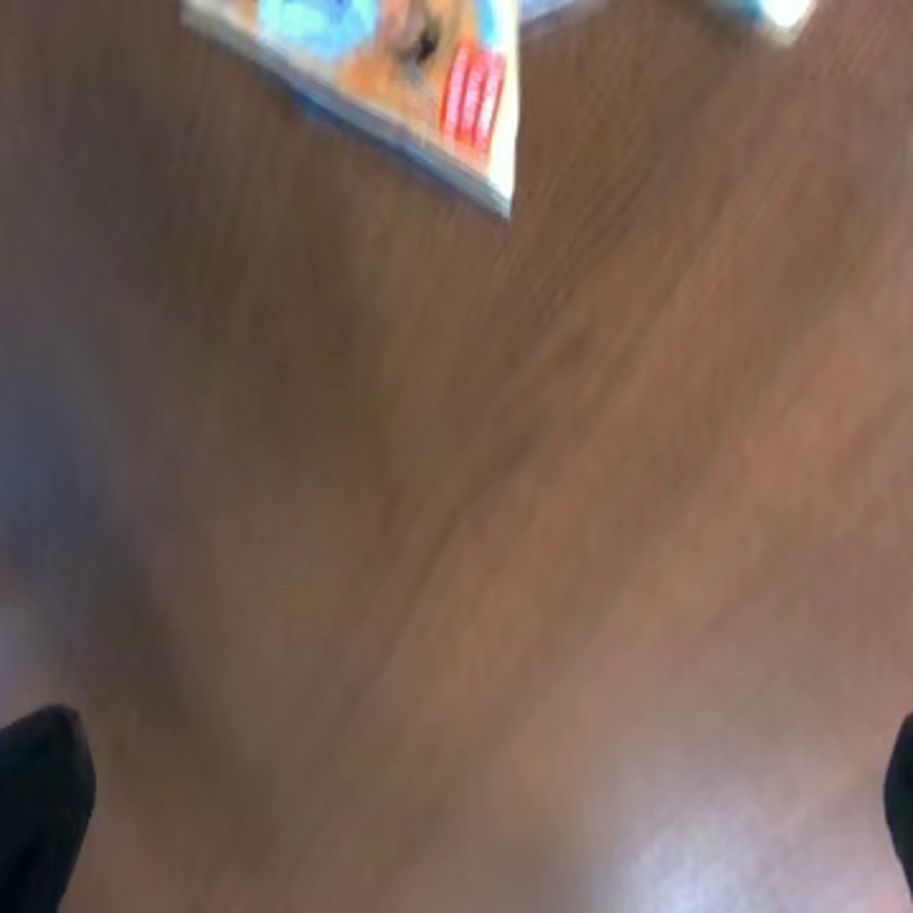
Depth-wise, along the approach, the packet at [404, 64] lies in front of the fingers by 19.9cm.
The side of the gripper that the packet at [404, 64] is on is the left.
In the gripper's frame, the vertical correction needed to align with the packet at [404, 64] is 7.5cm up.
